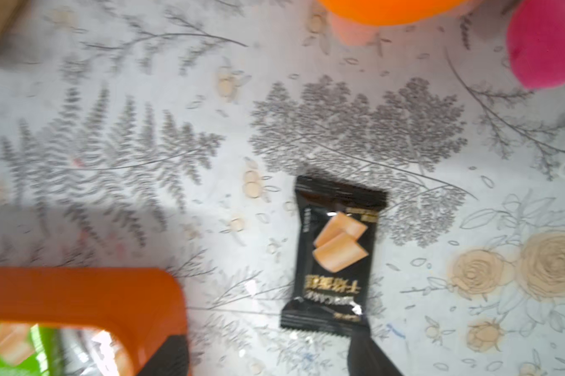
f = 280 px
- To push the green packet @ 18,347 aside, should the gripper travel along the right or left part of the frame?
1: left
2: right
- 1
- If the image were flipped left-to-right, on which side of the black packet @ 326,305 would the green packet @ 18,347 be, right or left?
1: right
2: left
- 1
